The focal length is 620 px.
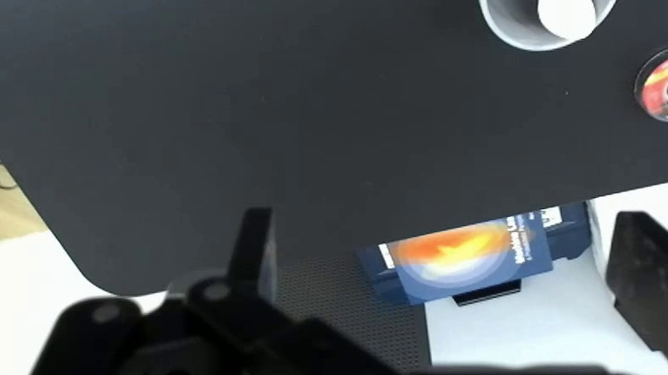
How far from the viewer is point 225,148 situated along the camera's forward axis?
2.015ft

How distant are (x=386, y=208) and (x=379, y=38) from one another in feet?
0.620

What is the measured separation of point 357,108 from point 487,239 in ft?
1.514

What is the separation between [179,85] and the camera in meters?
0.575

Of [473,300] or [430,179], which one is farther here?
[473,300]

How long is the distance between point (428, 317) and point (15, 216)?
1.224m

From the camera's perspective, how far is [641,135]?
0.583 metres

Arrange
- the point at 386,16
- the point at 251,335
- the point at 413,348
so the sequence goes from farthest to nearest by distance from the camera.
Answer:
1. the point at 413,348
2. the point at 386,16
3. the point at 251,335

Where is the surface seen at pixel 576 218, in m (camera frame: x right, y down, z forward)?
(0.385, 0.049, 0.998)

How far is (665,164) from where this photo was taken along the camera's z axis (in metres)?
0.600

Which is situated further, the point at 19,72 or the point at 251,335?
the point at 19,72

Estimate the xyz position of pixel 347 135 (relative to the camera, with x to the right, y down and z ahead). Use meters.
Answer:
(0.013, -0.051, 0.599)

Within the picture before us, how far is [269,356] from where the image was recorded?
0.301 feet

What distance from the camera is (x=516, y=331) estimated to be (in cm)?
104.8

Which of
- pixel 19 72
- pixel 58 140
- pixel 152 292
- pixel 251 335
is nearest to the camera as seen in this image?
pixel 251 335

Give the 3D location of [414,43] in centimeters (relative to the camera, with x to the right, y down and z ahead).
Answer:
(7.1, -12.7, 54.1)

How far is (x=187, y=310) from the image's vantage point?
0.113m

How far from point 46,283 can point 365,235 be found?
1212mm

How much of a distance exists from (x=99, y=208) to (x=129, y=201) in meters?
0.036

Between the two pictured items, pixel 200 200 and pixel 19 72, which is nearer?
pixel 19 72

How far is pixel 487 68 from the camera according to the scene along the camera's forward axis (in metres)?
0.552

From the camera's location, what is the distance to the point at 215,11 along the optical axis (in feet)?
1.744

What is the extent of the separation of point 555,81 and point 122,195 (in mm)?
445
